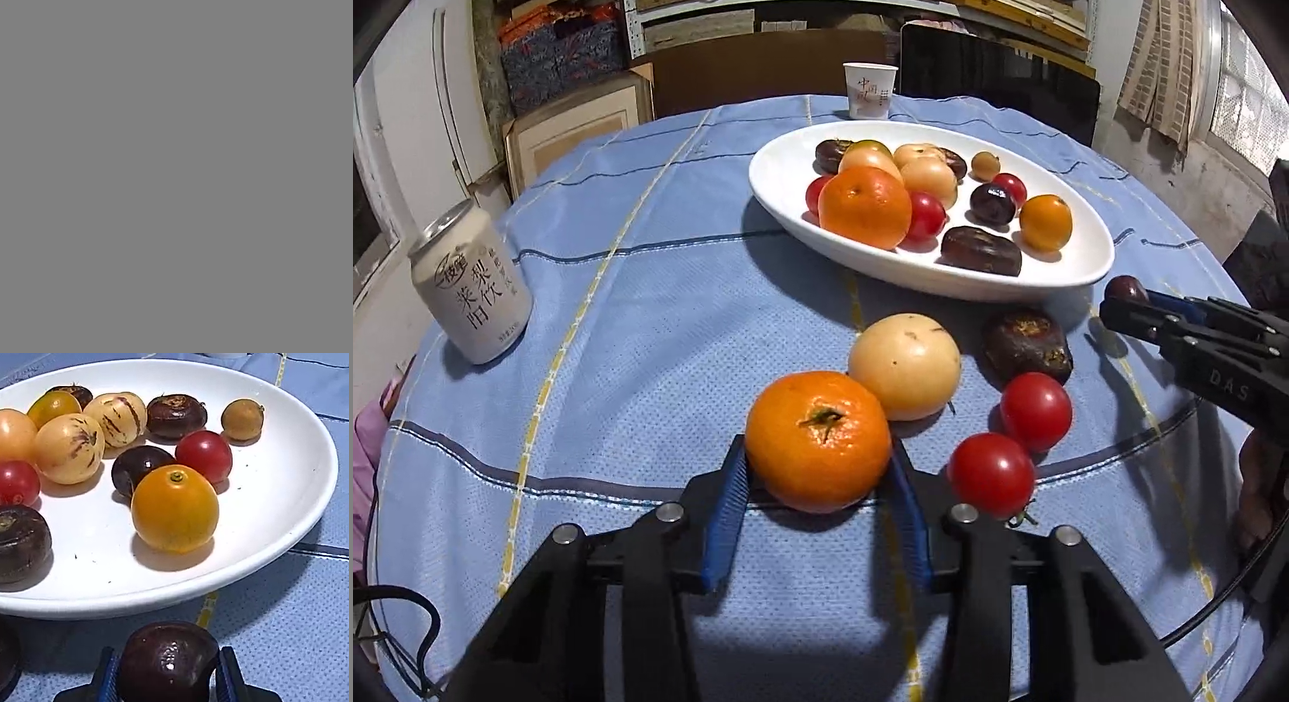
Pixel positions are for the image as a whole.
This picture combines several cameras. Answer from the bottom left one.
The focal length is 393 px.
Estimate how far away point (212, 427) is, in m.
0.26
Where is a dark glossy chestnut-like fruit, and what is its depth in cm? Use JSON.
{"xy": [168, 680], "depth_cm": 10.7}
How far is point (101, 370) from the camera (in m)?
0.29
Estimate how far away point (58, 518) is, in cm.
19.8
